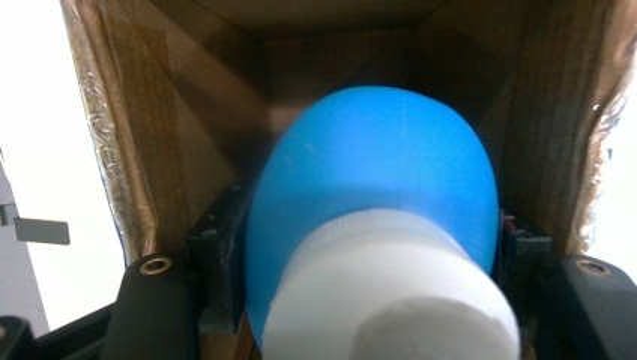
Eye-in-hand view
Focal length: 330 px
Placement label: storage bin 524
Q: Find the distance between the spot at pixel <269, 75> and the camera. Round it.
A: Around 9 inches.
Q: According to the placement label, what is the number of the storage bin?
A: Storage bin 524.
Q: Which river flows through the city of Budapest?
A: The Danube flows through Budapest.
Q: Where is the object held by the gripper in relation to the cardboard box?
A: The held object is positioned at the opening of the cardboard box, with the box's interior visible behind it.
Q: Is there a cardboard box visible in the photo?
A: Yes, a brown cardboard box is visible.
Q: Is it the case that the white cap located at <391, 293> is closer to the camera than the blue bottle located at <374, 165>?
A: Yes
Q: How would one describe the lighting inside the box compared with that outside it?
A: Dim inside, very bright outside.
